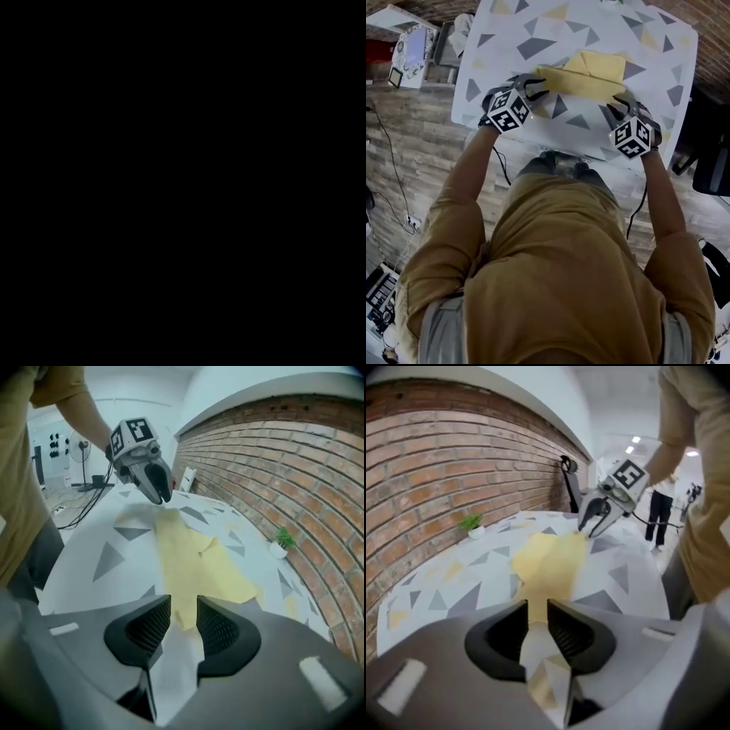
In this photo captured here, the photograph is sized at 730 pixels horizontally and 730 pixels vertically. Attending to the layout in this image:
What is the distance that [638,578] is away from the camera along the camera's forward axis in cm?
17.1

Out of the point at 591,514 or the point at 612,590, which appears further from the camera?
the point at 591,514

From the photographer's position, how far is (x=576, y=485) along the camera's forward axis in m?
1.039

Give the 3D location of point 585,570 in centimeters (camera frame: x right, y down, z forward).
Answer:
(7.4, 4.4, 20.6)

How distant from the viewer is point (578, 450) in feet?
4.353

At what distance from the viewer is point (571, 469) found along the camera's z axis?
2.755 feet

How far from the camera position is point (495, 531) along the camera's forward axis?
0.403m

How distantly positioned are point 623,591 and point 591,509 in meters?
0.204

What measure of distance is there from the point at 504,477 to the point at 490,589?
529 millimetres

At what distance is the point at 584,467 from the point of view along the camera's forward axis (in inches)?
70.38

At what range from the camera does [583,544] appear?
28.2cm

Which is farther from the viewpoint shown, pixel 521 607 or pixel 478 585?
pixel 478 585

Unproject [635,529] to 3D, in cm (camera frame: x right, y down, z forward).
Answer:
(32.1, -6.8, 33.9)

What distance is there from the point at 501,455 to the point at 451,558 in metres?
0.517

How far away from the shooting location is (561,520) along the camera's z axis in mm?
444

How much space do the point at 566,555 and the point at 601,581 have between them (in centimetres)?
9.3

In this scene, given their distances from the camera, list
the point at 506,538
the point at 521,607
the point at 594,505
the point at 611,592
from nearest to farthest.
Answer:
the point at 521,607 → the point at 611,592 → the point at 594,505 → the point at 506,538

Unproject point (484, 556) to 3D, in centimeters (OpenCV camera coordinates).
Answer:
(-17.1, 2.4, 26.4)

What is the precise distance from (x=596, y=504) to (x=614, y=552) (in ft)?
0.419

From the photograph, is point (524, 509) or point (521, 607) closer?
point (521, 607)

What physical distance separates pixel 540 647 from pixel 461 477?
20.85 inches

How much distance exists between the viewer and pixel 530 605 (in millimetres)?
150

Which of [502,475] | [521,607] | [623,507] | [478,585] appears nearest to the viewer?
[521,607]
